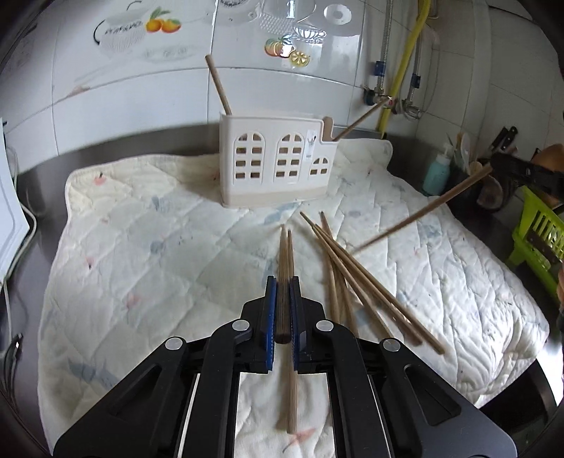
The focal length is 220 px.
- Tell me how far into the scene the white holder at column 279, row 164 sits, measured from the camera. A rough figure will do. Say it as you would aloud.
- three hundred fifteen millimetres
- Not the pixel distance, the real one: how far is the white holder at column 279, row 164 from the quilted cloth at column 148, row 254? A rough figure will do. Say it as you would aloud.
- two hundred twenty-one millimetres
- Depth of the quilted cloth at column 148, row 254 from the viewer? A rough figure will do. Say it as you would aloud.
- two hundred twenty-eight millimetres
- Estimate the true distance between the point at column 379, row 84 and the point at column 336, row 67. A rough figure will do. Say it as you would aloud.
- one hundred sixteen millimetres
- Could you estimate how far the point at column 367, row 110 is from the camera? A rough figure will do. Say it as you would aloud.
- four hundred seventy-eight millimetres
